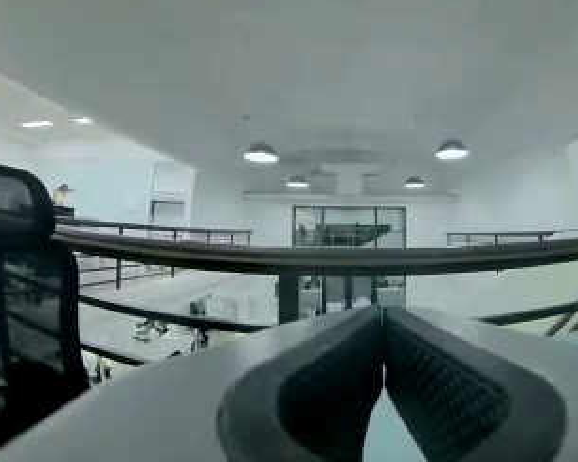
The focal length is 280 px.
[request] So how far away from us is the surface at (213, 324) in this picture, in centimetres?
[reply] 89 centimetres.
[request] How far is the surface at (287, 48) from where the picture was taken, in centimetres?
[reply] 314 centimetres.
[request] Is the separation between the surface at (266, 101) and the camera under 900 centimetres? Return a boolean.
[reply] True
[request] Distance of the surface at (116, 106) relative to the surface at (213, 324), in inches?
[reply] 128 inches.
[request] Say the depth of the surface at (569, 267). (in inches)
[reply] 67 inches.
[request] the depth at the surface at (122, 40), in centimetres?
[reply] 265 centimetres.
